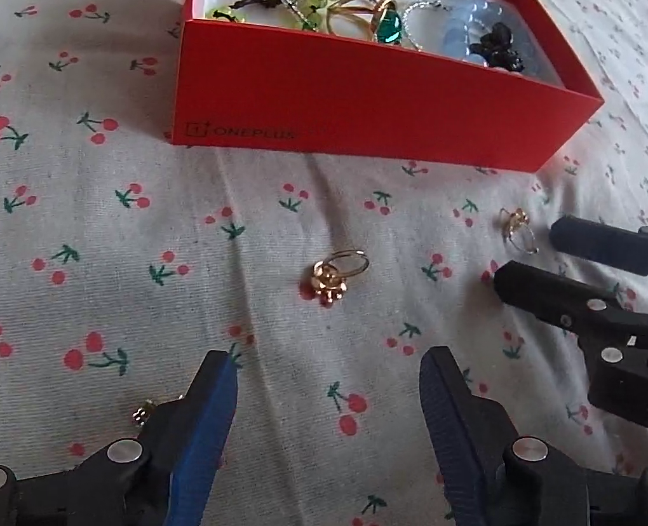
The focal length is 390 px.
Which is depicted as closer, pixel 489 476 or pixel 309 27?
pixel 489 476

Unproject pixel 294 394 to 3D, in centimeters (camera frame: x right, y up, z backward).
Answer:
(-0.9, -3.9, -13.6)

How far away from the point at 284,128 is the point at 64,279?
9.3cm

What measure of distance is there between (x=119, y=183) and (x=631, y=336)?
177 mm

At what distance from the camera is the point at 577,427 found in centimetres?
15.5

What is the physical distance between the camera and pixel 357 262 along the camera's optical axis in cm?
16.5

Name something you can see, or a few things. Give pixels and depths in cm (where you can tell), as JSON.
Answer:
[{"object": "small gold stud", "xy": [139, 414]}, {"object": "gold charm", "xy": [516, 228], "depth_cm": 19.6}, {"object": "gold flower ring", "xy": [336, 275]}, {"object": "red box", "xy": [364, 103], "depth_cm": 16.0}]

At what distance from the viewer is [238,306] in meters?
0.14

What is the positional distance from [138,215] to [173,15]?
0.353ft

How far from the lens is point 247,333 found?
14.1cm

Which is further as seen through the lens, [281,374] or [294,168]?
[294,168]

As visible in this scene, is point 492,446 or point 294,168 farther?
point 294,168

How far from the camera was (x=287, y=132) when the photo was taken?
6.63 inches

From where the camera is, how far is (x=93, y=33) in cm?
16.6

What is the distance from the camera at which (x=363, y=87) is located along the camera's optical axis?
6.00 inches

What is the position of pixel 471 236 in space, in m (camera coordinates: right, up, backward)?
(0.060, 0.010, -0.185)

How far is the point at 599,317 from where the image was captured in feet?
0.45

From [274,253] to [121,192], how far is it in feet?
0.18
